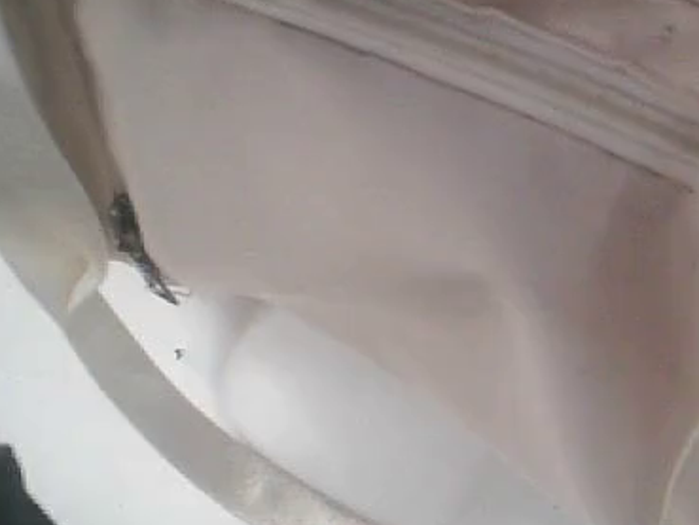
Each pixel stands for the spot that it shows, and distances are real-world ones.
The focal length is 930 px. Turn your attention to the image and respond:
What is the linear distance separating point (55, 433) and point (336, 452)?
11.1cm

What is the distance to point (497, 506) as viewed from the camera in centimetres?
26.3

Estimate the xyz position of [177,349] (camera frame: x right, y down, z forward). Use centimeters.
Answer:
(-5.9, 3.0, 32.2)

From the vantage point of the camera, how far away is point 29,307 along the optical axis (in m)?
0.36

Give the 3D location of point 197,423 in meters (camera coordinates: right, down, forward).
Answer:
(-0.048, 0.051, 0.295)

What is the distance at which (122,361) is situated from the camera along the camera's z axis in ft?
1.02

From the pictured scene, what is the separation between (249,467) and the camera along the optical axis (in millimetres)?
279

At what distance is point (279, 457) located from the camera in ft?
0.98

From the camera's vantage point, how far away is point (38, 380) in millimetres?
347

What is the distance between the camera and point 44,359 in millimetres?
348

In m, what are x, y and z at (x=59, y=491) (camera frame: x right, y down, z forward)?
(-0.102, 0.081, 0.333)

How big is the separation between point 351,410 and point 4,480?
0.18 m

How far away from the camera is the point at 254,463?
279 millimetres

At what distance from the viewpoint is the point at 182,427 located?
11.62 inches
